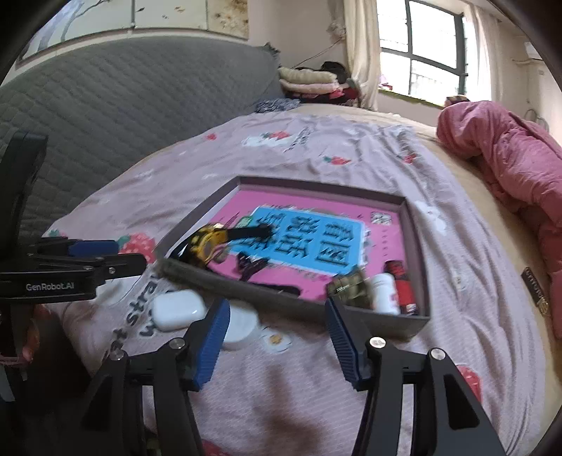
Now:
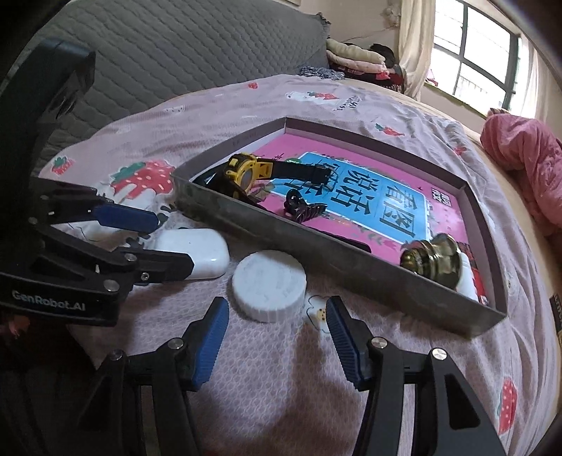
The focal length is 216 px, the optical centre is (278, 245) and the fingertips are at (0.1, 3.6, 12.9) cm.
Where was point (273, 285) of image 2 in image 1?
[234, 324]
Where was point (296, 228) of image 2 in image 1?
[243, 287]
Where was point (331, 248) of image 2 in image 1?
[271, 296]
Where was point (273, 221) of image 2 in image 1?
[228, 283]
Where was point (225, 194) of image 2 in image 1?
[193, 264]
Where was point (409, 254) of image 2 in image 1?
[328, 288]
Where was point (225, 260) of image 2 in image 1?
[202, 311]
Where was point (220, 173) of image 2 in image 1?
[188, 247]
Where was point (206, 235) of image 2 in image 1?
[186, 295]
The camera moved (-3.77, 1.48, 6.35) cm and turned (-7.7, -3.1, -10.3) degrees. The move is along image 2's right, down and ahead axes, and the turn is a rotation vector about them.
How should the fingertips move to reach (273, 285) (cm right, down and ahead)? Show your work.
Same point in image 1: (234, 324)
Lens distortion: too large to triangulate
Depth by eye: about 13.7 cm
Right of the camera = (x - centre x) * depth / focal length = (273 - 278) * 13.7 / 216 = -0.3 cm
Down from the camera = (y - centre y) * depth / focal length = (285 - 245) * 13.7 / 216 = 2.5 cm
Offset = (right, down, depth) - fingertips = (-0.3, 2.5, 13.7) - (0.1, 3.6, 12.9) = (-0.4, -1.1, 0.8) cm
Would the fingertips close on that exact spot? maybe
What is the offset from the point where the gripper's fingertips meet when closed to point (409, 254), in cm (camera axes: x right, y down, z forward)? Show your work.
Same point in image 1: (328, 288)
Lens distortion: too large to triangulate
Depth by eye: about 12.5 cm
Right of the camera: about 8.7 cm
Down from the camera: about 0.6 cm
Offset = (right, down, depth) - fingertips = (8.7, 0.6, 12.5) - (0.1, 3.6, 12.9) = (8.6, -3.0, -0.4) cm
Would the fingertips close on that exact spot? no
